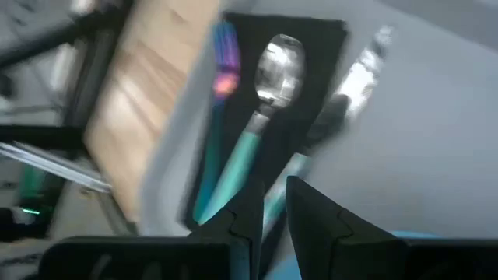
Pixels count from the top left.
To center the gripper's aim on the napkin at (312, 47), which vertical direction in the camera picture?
up

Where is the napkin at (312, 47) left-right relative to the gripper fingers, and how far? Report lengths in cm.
3.9 cm to the right

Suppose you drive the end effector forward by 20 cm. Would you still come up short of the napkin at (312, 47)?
nope

